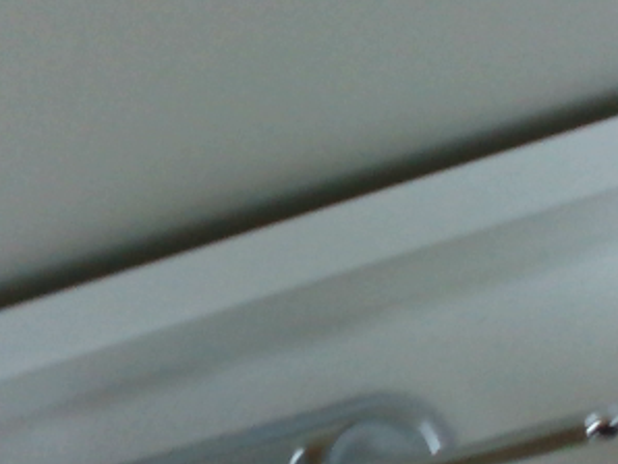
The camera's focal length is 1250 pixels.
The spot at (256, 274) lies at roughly thirty-six centimetres from the camera.
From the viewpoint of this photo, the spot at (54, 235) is thirty-nine centimetres away.
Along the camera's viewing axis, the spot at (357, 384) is thirty-seven centimetres out.
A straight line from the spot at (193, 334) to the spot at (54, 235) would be six centimetres long.
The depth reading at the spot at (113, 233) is thirty-nine centimetres.
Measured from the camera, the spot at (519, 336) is thirty-seven centimetres away.
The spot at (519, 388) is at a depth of thirty-six centimetres.
